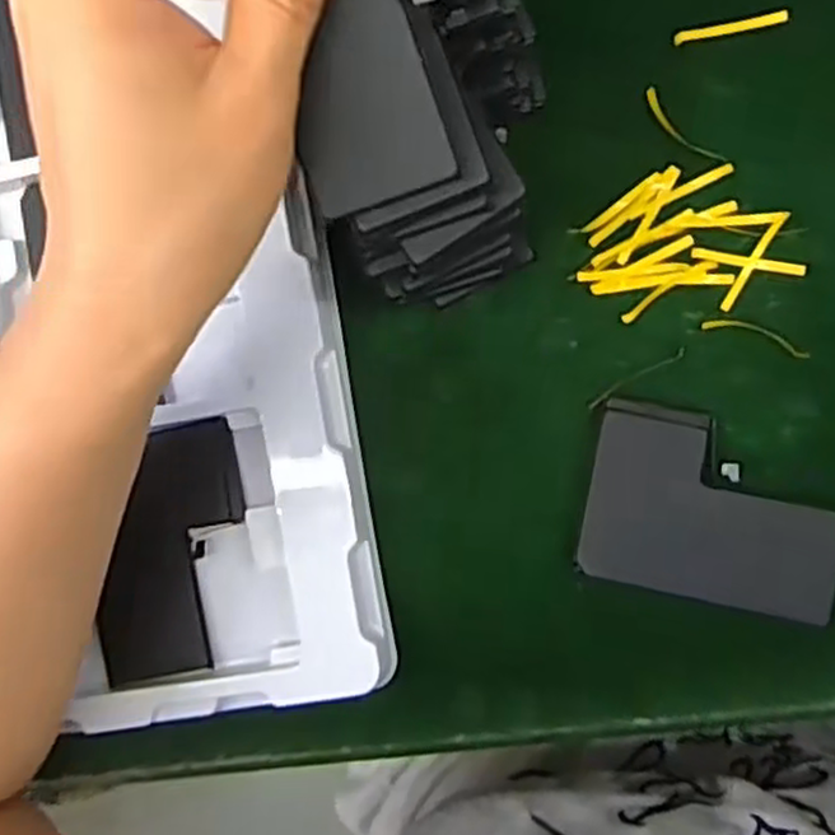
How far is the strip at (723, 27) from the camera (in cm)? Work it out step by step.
Edges: (672, 40), (790, 15)
Actual size ~ 4.2 cm
Size in the image = sqrt((790 - 672)**2 + (40 - 15)**2) = 121 px
Focal length ~ 880 px
Depth = focal length * actual size / size in the image = 880 * 4.2 / 121 = 30.5 cm
